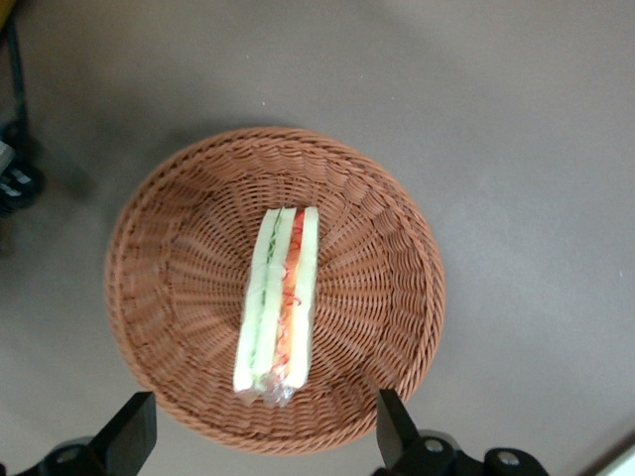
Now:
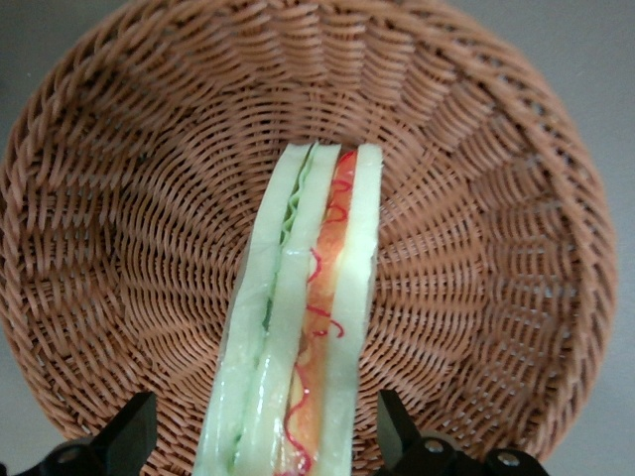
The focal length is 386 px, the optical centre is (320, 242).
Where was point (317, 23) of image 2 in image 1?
[277, 150]
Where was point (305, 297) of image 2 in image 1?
[281, 288]
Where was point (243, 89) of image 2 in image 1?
[240, 180]
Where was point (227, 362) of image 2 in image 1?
[245, 320]
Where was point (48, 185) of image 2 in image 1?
[136, 243]
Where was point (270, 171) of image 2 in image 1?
[259, 224]
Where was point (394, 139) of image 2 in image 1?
[326, 200]
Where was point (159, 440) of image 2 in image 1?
on the gripper
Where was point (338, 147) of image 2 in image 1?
[295, 209]
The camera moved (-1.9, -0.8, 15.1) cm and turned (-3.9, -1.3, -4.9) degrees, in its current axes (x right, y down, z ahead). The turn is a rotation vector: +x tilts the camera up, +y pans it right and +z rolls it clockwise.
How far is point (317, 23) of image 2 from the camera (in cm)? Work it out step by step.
Same point in image 1: (277, 150)
Lens distortion: small
Corrected for the turn = (277, 150) rotated by (3.9, 1.3, 4.9) degrees = (294, 119)
Disparity in y = 119 - 23 = 96 px
Pixels from centre = 119 - 242 = -123 px
Depth = (focal length · move down - pixels from centre · move ahead) / disparity = (386 · (-0.8) - (-123) · 15.1) / 96 = (-308.8 - (-1857.3)) / 96 = 1548.5 / 96 = 16.1 cm
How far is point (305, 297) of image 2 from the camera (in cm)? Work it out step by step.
Same point in image 1: (281, 288)
Lens distortion: small
Corrected for the turn = (281, 288) rotated by (3.9, 1.3, 4.9) degrees = (287, 258)
Disparity in y = 258 - 297 = -39 px
Pixels from centre = 258 - 242 = 16 px
Depth = (focal length · move down - pixels from centre · move ahead) / disparity = (386 · (-0.8) - 16 · 15.1) / (-39) = (-308.8 - 241.6) / (-39) = -550.4 / (-39) = 14.1 cm
